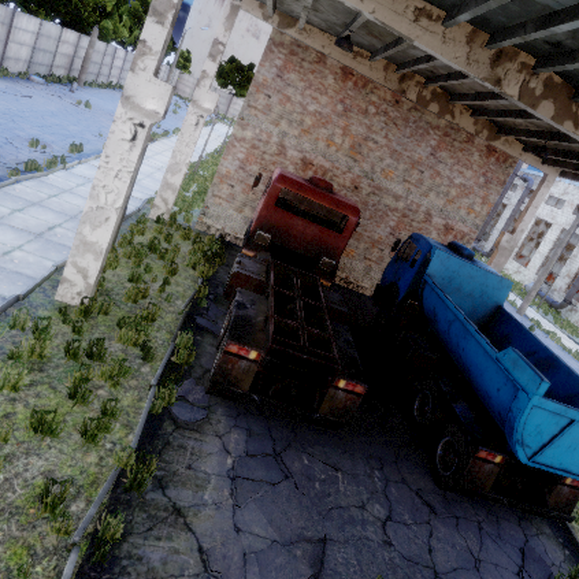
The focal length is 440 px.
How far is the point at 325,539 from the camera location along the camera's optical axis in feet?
22.5

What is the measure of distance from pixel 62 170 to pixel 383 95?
39.4ft

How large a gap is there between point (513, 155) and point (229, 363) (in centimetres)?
1364

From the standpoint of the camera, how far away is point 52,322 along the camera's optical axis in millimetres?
8360

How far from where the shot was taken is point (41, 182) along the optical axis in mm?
14957

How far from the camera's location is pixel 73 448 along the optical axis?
22.2 feet

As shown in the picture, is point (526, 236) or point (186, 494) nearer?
point (186, 494)

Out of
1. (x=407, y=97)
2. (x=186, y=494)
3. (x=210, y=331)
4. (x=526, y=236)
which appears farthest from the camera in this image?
(x=526, y=236)

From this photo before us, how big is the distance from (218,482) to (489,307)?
937 cm

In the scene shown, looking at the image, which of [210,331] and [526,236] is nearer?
[210,331]

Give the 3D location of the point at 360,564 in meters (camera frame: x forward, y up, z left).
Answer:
(6.67, -3.97, -1.09)

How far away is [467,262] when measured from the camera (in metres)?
12.3

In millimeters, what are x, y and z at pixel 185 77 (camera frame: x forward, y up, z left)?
(70063, 34166, 16227)

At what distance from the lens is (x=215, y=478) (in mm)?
7171

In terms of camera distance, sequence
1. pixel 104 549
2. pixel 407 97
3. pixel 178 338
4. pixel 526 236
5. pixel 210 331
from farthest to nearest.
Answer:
pixel 526 236 > pixel 407 97 > pixel 210 331 > pixel 178 338 > pixel 104 549

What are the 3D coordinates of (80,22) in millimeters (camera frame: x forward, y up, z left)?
(38789, 23292, 17861)

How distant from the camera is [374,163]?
16.2 metres

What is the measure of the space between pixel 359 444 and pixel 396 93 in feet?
40.1

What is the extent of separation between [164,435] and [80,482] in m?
1.42

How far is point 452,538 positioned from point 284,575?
3.49 meters

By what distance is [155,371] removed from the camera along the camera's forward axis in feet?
29.0

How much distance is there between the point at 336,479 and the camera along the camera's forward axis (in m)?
8.05

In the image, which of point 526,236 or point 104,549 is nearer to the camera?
point 104,549
